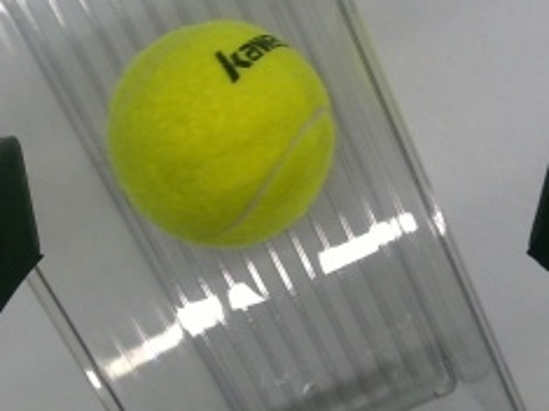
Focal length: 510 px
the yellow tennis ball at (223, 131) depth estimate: 13.2 cm.
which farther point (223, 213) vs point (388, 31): Point (388, 31).
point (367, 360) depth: 21.4 cm.
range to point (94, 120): 18.7 cm.
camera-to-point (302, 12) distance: 18.1 cm.
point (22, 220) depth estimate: 8.5 cm.
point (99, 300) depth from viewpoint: 20.3 cm.
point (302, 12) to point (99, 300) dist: 13.6 cm.
